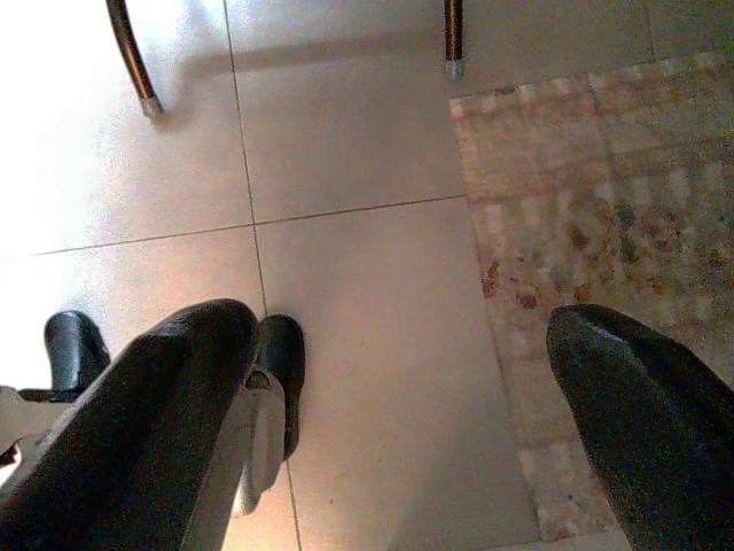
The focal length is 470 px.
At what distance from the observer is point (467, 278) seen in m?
0.65

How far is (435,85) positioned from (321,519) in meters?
0.62

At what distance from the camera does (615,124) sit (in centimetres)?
66.2

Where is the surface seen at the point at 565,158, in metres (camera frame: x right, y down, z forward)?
(0.285, -0.159, 0.660)

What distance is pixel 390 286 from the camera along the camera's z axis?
64.7cm

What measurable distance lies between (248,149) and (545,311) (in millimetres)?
477

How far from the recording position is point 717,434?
0.198 feet

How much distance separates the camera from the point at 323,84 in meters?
0.64

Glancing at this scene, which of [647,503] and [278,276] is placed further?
[278,276]

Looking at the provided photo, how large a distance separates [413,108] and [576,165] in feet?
0.81

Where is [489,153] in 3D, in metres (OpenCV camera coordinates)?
(0.174, -0.166, 0.658)

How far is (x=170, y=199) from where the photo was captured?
0.64 meters

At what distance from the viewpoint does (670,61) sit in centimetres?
66.4

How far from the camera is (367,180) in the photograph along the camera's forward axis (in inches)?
25.42

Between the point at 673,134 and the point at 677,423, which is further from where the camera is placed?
the point at 673,134

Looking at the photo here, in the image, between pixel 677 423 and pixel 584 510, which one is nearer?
pixel 677 423

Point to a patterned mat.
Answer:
[596, 229]

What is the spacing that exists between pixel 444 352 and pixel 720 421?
1.966 ft
